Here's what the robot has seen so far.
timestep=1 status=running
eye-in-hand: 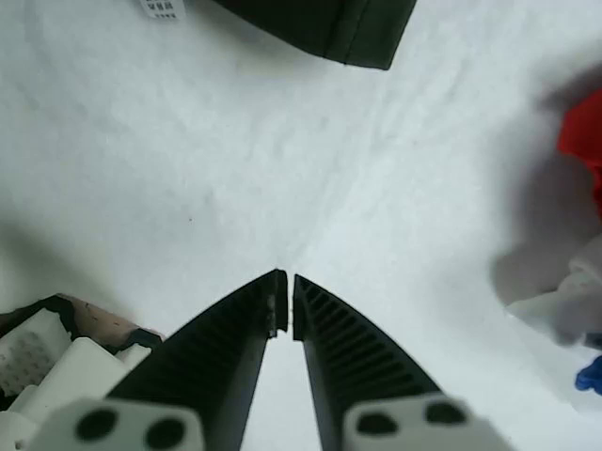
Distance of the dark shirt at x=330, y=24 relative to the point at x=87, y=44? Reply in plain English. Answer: About 0.104 m.
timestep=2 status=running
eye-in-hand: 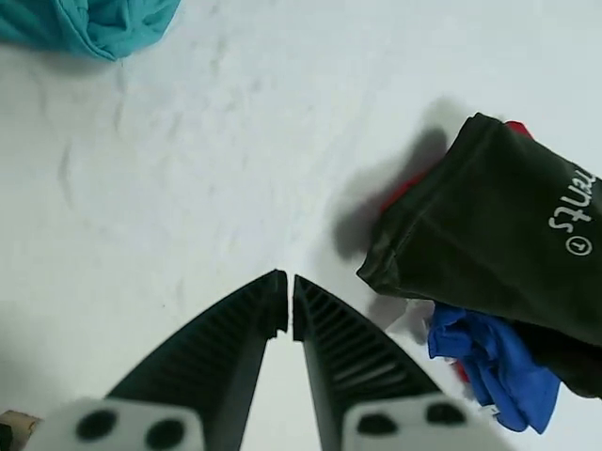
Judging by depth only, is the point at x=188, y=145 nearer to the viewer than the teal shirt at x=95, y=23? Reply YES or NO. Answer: NO
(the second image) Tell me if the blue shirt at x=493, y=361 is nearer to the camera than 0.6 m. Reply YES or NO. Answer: YES
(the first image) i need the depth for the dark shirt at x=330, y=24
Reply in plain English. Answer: About 0.119 m.
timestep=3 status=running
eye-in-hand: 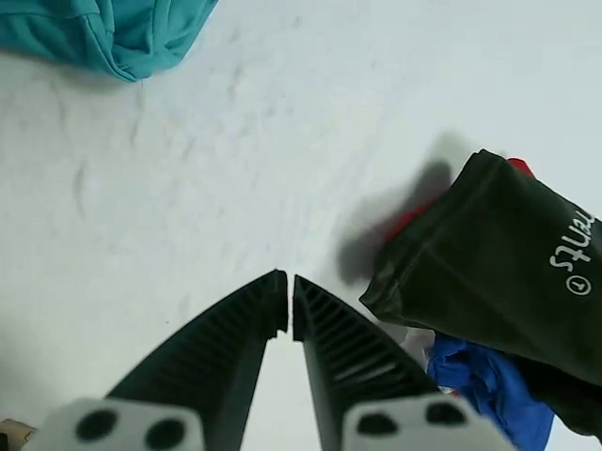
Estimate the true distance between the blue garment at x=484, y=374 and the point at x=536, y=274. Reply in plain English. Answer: My estimate is 0.068 m.
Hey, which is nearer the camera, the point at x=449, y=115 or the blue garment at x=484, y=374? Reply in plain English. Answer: The blue garment at x=484, y=374 is closer.
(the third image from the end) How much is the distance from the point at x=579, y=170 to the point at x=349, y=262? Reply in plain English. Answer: approx 0.102 m
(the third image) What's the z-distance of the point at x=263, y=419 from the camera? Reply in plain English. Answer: The point at x=263, y=419 sits about 0.278 m away.
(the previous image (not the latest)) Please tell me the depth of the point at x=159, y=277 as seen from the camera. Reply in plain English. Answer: Looks like 0.256 m.
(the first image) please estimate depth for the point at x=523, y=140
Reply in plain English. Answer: Maybe 0.165 m.
